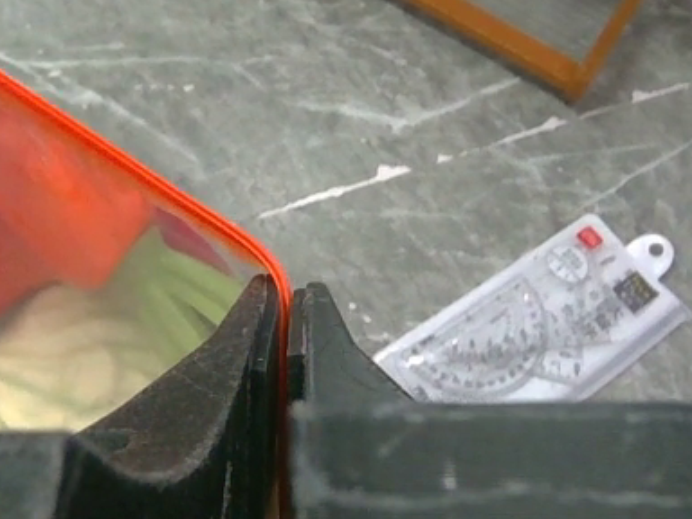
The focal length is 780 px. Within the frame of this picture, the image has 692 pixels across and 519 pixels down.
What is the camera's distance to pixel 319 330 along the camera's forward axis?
112mm

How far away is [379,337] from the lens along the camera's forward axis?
0.428m

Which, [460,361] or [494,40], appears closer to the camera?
[460,361]

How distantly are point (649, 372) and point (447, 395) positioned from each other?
0.392ft

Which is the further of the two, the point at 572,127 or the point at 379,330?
the point at 572,127

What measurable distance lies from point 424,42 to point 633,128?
15.1 cm

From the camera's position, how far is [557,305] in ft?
1.476

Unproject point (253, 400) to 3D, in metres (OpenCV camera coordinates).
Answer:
(-0.010, 0.015, 0.087)

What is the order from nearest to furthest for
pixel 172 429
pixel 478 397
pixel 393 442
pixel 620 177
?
1. pixel 393 442
2. pixel 172 429
3. pixel 478 397
4. pixel 620 177

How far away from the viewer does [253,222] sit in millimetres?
446

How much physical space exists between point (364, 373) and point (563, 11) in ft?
1.667

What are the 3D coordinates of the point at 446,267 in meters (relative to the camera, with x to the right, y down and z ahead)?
(0.057, 0.004, 0.452)

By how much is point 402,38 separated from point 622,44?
162 mm

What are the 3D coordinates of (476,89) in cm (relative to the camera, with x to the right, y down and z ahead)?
(8.6, -11.3, 51.5)

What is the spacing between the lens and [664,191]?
0.500 m

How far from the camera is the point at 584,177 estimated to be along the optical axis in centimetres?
49.6

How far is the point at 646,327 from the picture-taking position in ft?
1.483

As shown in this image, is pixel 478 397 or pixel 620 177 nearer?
pixel 478 397

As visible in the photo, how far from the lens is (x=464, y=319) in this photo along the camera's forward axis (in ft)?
1.437

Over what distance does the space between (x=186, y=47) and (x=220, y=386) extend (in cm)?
43.9

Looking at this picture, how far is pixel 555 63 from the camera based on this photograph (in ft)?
1.650

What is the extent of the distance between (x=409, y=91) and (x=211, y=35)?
0.135m

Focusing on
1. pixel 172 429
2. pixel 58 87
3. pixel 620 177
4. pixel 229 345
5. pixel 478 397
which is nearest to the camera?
pixel 172 429
